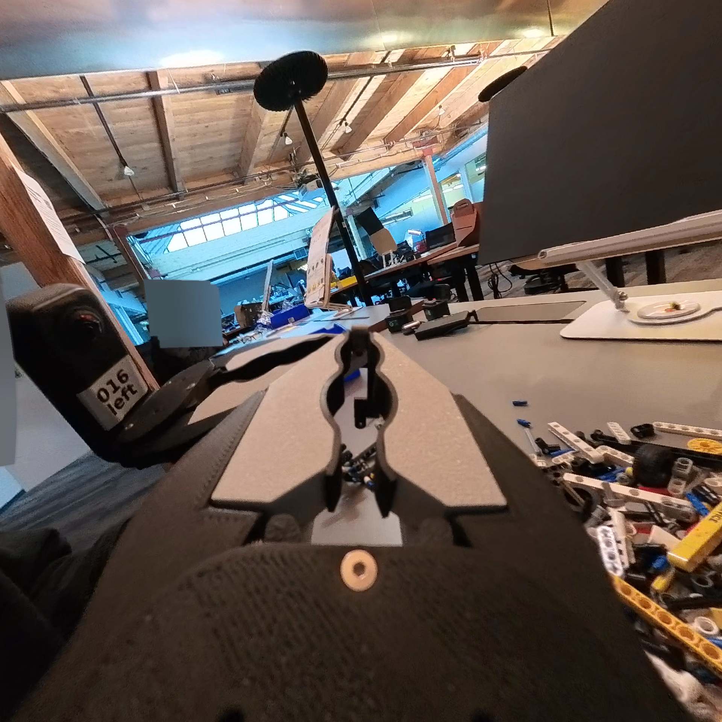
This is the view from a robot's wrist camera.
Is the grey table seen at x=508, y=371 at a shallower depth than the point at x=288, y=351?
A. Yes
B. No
B. No
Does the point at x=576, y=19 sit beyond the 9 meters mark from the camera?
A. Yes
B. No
B. No
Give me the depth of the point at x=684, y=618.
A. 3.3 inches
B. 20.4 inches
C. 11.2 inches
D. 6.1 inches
D. 6.1 inches
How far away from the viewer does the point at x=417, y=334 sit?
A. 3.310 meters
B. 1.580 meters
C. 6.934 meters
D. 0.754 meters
D. 0.754 meters
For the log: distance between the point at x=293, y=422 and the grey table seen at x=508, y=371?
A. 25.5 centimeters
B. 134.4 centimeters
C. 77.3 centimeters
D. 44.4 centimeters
D. 44.4 centimeters
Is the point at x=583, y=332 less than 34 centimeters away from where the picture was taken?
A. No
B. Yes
A. No
